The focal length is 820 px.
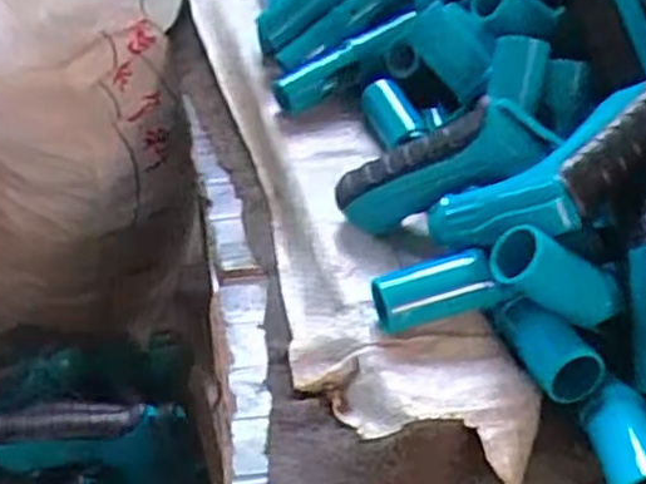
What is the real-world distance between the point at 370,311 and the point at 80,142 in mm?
371

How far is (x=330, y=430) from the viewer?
41.7 cm

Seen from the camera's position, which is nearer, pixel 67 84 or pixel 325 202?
pixel 325 202

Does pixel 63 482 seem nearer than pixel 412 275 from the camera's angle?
No

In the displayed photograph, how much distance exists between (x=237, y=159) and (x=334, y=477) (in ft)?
0.902

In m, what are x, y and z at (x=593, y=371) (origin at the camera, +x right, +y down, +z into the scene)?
(0.129, 0.062, 0.394)

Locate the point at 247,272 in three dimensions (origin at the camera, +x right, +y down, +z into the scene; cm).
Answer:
(-4.7, 1.9, 51.6)

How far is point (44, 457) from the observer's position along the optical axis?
56.7cm

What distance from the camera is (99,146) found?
0.714 m

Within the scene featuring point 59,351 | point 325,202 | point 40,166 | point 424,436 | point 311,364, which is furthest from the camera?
point 40,166

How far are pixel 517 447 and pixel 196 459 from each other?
318 millimetres

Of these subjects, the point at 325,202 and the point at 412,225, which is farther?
the point at 325,202

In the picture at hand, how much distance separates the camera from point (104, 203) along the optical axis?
2.517 ft

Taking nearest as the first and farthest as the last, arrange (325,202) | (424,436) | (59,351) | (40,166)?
1. (424,436)
2. (325,202)
3. (59,351)
4. (40,166)

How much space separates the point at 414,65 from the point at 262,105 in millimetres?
111

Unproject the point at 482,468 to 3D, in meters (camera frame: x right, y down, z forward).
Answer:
(0.074, 0.106, 0.386)

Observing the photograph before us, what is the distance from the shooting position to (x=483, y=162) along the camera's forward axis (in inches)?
17.81

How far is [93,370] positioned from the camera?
2.184 ft

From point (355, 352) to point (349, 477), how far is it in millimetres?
62

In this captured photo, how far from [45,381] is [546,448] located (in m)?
0.392

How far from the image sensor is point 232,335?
0.482 m

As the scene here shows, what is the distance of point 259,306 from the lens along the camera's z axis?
1.613 ft

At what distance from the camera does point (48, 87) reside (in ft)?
2.143
